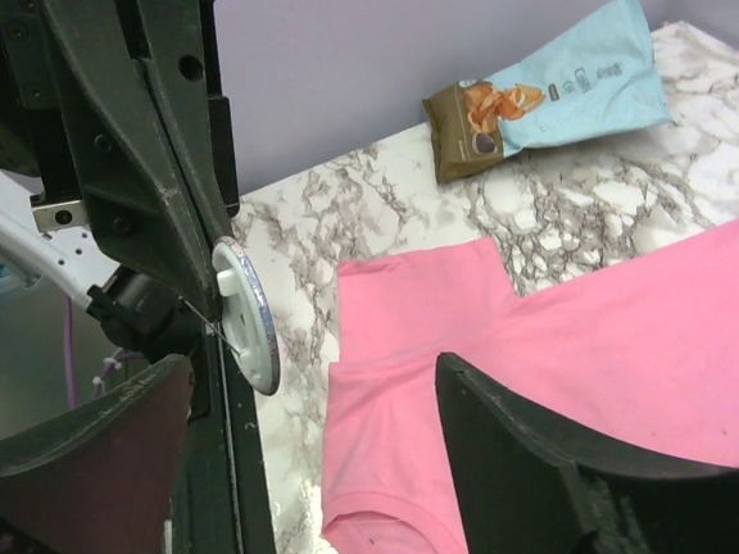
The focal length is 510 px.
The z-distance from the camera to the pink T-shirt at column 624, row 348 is 452 mm.
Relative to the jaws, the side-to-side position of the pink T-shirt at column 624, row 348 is 272 mm to the right.
